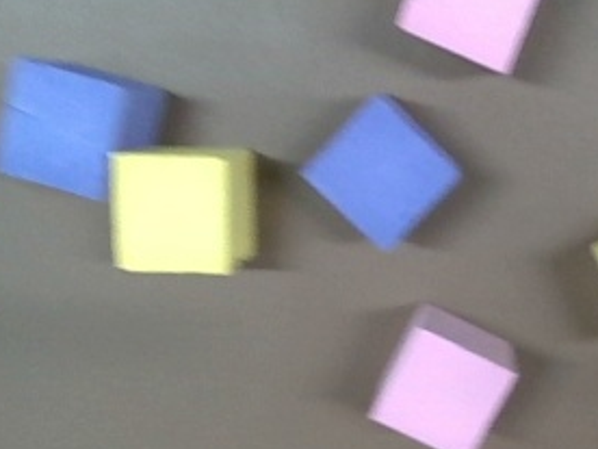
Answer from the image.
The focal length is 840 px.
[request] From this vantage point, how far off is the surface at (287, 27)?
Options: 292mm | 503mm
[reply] 503mm
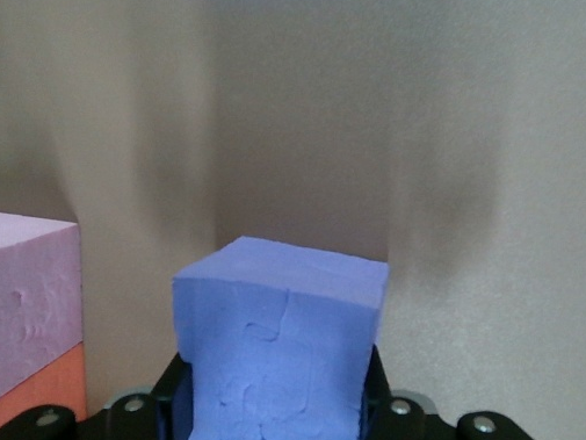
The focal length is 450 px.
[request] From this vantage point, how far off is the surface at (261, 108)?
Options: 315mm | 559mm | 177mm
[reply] 177mm
